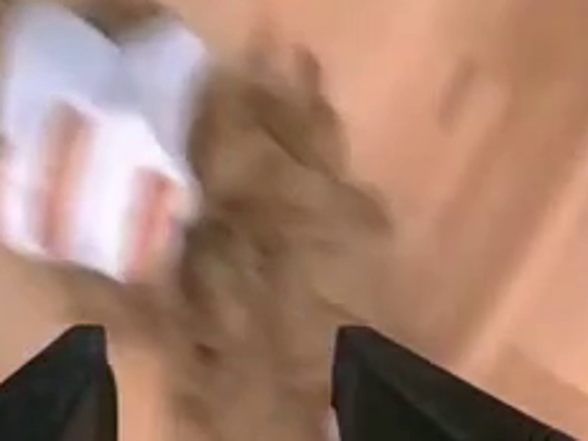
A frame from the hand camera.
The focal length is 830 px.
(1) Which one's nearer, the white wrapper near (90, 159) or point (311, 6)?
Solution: white wrapper near (90, 159)
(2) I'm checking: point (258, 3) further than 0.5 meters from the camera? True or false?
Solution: false
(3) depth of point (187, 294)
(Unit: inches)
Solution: 10.2
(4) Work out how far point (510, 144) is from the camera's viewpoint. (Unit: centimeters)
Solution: 31.9
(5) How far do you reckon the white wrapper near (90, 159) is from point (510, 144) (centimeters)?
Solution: 16.0
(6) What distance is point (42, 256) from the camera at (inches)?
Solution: 9.5
